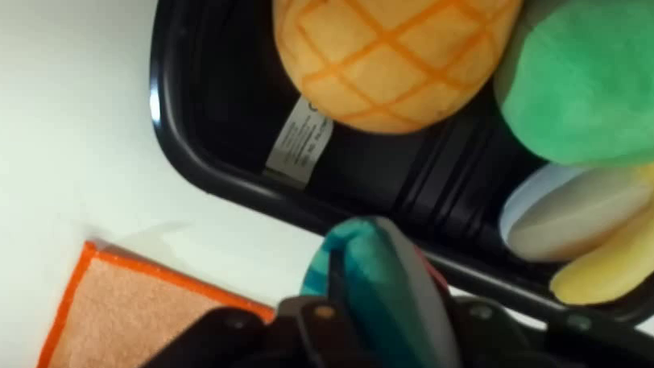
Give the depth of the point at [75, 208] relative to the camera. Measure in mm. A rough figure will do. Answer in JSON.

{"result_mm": 249}

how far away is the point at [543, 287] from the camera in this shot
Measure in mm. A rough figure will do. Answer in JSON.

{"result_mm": 271}

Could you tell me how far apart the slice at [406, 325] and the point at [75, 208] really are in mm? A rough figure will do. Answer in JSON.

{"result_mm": 178}

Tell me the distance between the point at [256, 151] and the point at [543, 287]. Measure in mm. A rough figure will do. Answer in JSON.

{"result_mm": 139}

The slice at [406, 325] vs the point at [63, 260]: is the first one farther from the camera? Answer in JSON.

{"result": false}

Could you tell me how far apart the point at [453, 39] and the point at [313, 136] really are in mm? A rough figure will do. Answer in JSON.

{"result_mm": 90}

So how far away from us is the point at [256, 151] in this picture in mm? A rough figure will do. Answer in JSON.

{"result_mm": 253}

